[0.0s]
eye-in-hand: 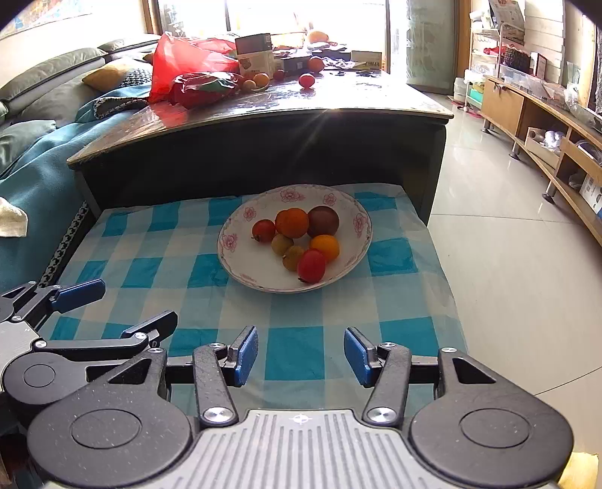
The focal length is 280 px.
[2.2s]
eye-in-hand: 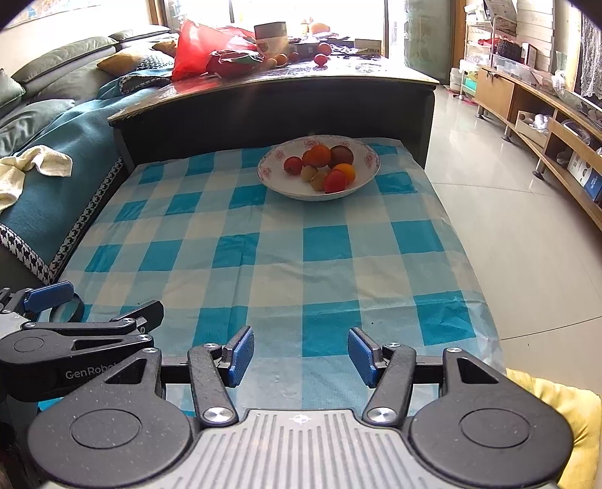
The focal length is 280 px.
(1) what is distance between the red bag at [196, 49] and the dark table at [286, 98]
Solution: 46.3 cm
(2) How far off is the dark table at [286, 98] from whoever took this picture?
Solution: 41.0 cm
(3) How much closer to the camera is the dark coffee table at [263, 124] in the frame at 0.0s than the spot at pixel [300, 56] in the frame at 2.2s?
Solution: 28.9 cm
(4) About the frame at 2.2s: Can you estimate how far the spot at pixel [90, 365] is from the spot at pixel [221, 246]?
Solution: 26.0 cm
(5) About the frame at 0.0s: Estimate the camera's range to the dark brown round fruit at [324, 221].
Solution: 31.0 cm
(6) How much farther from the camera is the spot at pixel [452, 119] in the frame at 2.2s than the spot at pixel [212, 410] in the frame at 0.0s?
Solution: 130.8 cm
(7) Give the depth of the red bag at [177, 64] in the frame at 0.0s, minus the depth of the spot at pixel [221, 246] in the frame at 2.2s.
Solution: 16.8 cm
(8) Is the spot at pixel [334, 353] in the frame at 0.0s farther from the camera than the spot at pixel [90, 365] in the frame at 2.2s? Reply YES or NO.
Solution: YES
